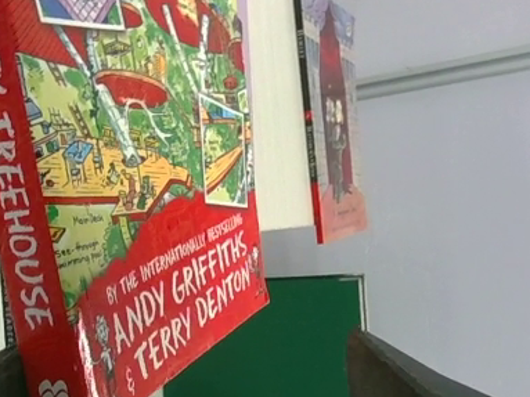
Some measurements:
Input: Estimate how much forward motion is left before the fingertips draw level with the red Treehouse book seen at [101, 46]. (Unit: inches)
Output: The fingertips would draw even with the red Treehouse book seen at [101, 46] after a forward move of 2.0 inches.
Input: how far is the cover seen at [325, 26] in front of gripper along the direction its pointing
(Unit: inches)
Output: Measured along the approach axis, the fingertips are short of the cover seen at [325, 26] by 13.5 inches.
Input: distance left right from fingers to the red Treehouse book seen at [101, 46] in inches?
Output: Measured sideways from the fingers, the position of the red Treehouse book seen at [101, 46] is 0.9 inches left.
